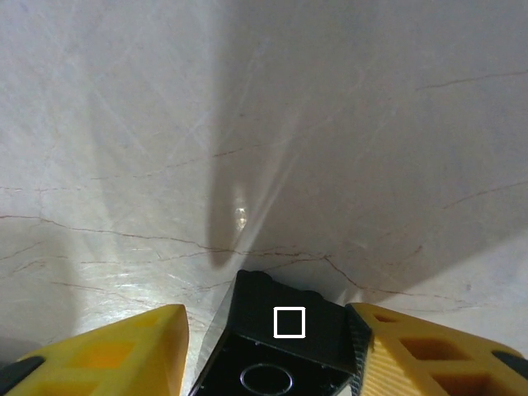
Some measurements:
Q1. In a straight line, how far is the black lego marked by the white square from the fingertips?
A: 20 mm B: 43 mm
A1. A

